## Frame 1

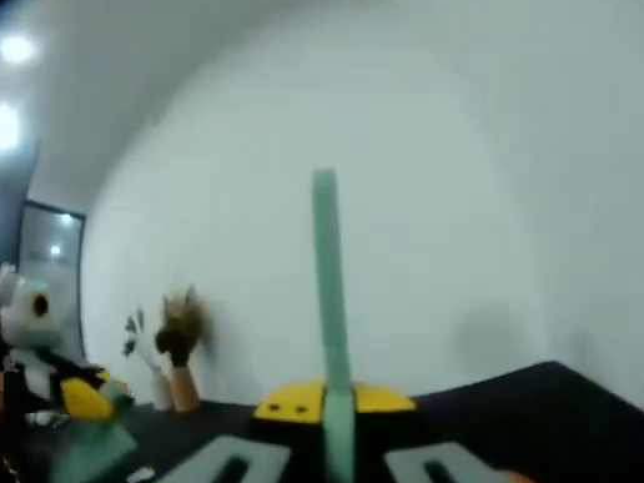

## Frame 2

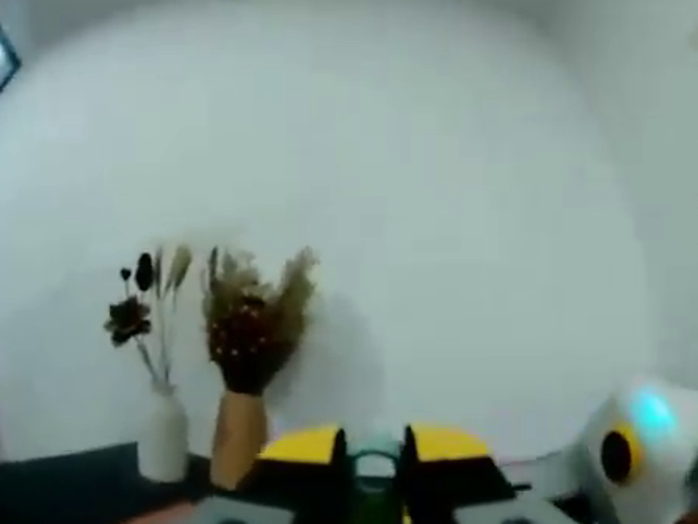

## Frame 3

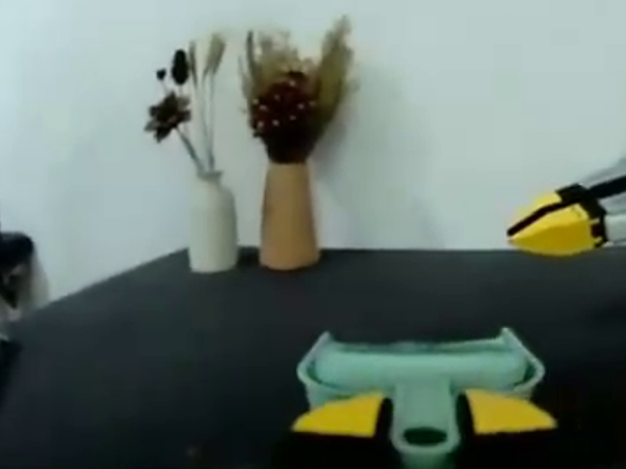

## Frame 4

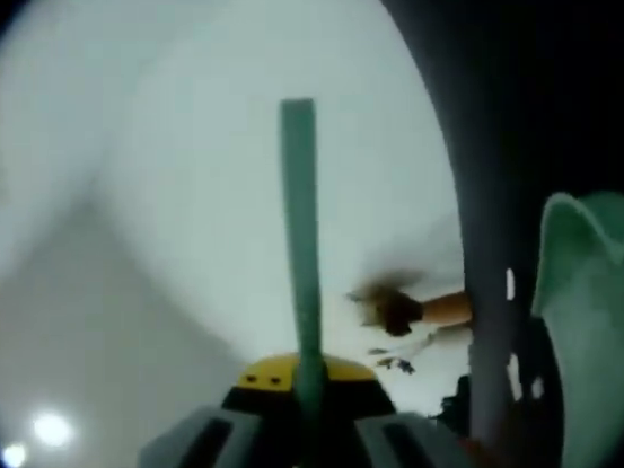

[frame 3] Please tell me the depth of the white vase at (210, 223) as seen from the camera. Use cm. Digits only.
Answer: 50.7
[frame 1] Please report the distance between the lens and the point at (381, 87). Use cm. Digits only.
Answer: 62.2
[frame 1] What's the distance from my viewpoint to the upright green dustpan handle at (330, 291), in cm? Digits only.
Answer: 8.5
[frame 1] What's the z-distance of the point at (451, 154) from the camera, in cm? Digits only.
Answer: 51.3
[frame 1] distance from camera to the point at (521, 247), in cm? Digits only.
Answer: 41.6
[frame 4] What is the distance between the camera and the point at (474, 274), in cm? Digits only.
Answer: 41.6
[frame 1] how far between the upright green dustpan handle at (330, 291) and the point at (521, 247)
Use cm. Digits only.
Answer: 51.4
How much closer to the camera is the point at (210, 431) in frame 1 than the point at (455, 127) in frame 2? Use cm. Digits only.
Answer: 31.1
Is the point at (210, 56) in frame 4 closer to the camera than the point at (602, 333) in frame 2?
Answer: Yes.
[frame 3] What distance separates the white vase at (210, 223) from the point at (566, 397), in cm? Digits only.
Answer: 46.1
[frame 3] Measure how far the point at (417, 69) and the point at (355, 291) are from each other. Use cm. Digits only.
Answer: 39.0
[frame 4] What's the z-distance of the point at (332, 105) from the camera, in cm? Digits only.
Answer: 45.1
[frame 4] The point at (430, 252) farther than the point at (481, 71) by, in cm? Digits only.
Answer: 49.2
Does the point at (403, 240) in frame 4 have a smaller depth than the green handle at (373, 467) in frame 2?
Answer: No.
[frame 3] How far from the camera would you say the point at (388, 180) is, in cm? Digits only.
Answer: 60.4
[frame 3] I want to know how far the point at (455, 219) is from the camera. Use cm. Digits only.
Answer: 58.5
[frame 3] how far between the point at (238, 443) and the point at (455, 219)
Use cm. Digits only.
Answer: 51.9
